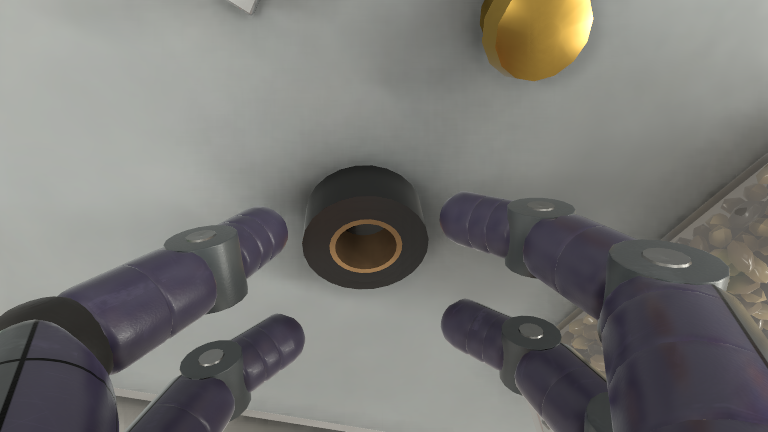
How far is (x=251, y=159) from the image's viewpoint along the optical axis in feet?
0.532

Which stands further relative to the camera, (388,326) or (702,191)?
(388,326)

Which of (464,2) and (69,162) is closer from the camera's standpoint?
(464,2)

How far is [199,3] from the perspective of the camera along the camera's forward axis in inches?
4.99

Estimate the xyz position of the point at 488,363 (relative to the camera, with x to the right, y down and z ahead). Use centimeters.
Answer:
(3.7, 5.2, 14.2)

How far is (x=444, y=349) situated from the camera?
10.09 inches

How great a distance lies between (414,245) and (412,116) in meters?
0.052

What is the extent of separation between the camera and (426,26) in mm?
136

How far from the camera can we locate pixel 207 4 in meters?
0.127

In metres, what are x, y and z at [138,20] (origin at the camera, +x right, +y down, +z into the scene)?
(-0.078, -0.062, 0.128)

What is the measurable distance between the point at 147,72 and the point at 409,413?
279 mm

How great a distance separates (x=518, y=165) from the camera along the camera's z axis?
0.569 feet

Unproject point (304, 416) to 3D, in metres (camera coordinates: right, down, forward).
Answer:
(-0.058, 0.148, 0.297)

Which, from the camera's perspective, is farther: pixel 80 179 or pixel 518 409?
pixel 518 409

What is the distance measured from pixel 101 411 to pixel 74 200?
142 mm

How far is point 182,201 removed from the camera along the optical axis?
17.2cm

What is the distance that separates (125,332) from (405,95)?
0.374 ft

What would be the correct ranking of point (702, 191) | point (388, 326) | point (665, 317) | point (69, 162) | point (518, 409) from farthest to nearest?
point (518, 409) > point (388, 326) > point (702, 191) > point (69, 162) > point (665, 317)

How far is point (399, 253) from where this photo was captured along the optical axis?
0.558ft

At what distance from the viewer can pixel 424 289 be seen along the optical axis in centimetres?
21.9

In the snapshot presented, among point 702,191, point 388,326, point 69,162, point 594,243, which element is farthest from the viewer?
point 388,326

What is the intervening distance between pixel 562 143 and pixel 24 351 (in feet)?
0.576

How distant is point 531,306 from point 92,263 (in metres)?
0.230
